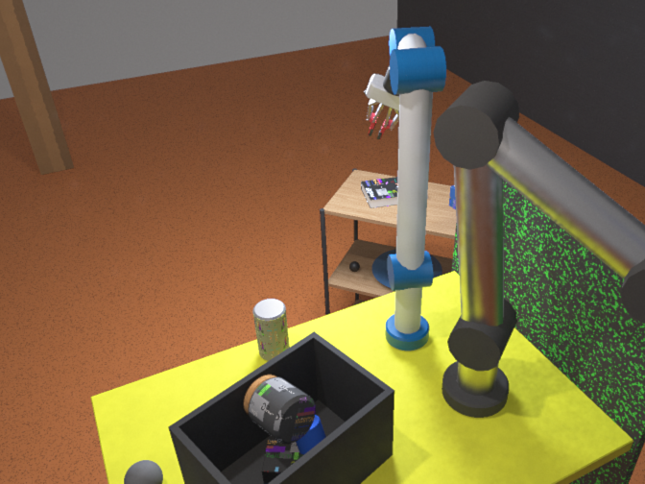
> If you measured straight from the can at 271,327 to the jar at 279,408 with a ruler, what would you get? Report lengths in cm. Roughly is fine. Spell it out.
Twenty-nine centimetres.
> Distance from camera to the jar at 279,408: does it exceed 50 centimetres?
Yes.
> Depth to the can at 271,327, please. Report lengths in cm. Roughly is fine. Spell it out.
One hundred twenty-five centimetres.
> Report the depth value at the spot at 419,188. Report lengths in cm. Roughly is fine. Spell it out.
One hundred eleven centimetres.
